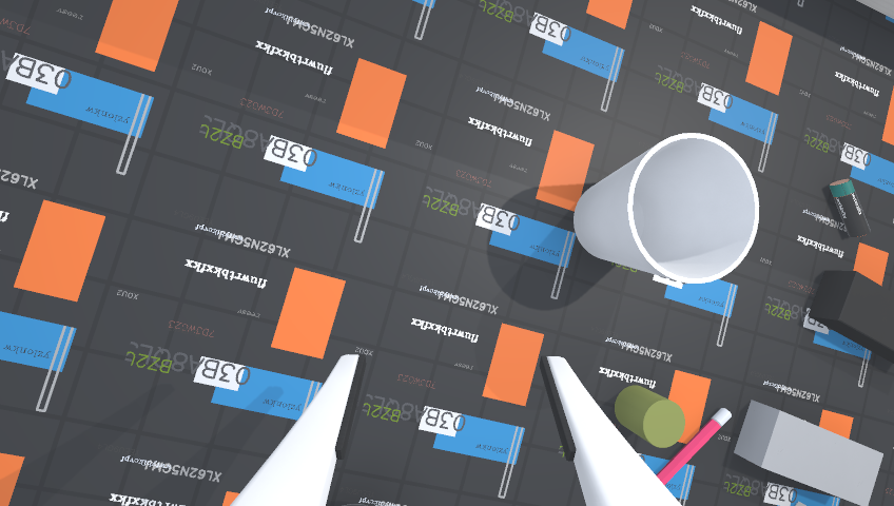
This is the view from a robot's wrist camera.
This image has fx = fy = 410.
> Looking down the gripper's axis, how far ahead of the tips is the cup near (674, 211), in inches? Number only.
6.6
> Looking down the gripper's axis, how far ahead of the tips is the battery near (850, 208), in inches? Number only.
8.6
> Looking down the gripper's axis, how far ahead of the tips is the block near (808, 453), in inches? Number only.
4.1
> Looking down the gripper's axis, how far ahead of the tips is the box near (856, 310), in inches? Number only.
6.5
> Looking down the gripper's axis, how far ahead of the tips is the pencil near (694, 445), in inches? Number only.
4.2
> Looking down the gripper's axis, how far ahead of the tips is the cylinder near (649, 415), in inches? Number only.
3.6
